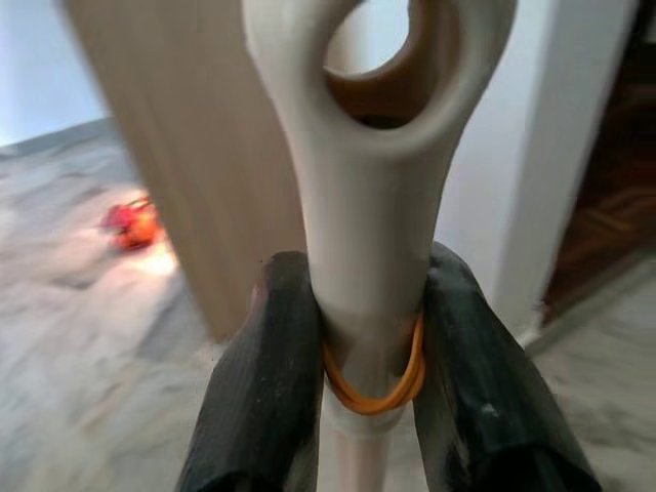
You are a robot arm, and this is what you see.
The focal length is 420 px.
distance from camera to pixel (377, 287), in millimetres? 68 mm, roughly.
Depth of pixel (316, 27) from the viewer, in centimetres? Around 7.3 cm.
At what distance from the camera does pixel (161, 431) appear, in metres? Approximately 0.906 m.
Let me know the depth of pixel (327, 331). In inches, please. 3.0 in, roughly.
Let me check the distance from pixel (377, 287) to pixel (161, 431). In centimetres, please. 100.0 cm
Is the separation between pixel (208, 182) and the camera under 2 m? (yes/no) yes
